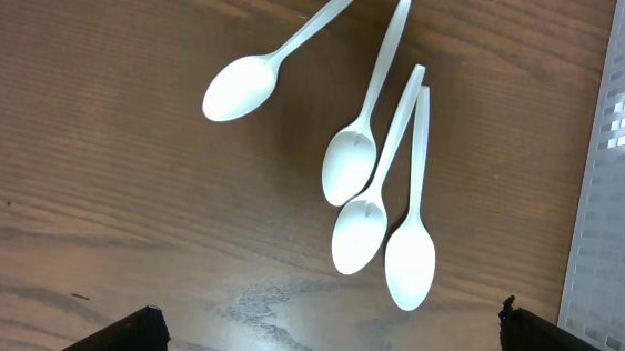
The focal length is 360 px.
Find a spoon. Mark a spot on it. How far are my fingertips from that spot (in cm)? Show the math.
Where the fingertips would meet: at (326, 328), depth ≈ 9.5 cm
Spoon: at (361, 226), depth ≈ 27.1 cm
Ahead = object depth − fingertip depth = 27.1 − 9.5 = 17.6 cm
Right of the fingertips ≈ 2.4 cm
Down from the fingertips ≈ -1.5 cm
Straight-line distance = √(ahead² + right² + down²) = √(17.6² + 2.4² + (-1.5)²) = 17.8 cm
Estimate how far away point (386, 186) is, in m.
0.278
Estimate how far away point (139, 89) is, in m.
0.270
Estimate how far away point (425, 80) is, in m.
0.281
